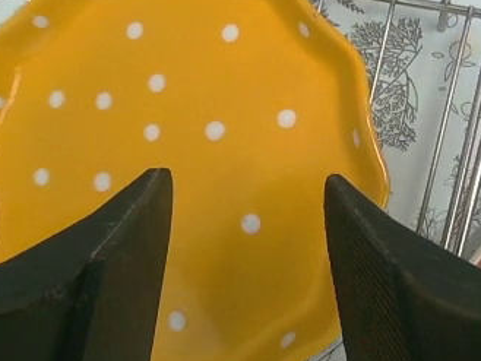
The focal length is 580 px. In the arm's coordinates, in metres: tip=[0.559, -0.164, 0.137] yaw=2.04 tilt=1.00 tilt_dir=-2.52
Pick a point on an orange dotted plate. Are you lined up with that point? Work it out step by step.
Orange dotted plate: pixel (174, 51)
Where the gripper would land if lowered straight down: (289, 182)
Error right in the image: about -0.052 m
Error up in the image: about 0.055 m
Image right, in the arm's axes = (cos(yaw), sin(yaw)) = (cos(2.04), sin(2.04)) = (-0.452, 0.892)
Image up, in the arm's axes = (-sin(yaw), cos(yaw)) = (-0.892, -0.452)
Move = error right * image right + error up * image up = -0.052 * (-0.452, 0.892) + 0.055 * (-0.892, -0.452) = (-0.026, -0.071) m
Target = tip + move = (0.559, -0.164) + (-0.026, -0.071) = (0.533, -0.235) m
Length of the move = sqrt((-0.026)^2 + (-0.071)^2) = 0.076 m
Lined up (within 0.02 m)? 0.076 >= 0.02, so no
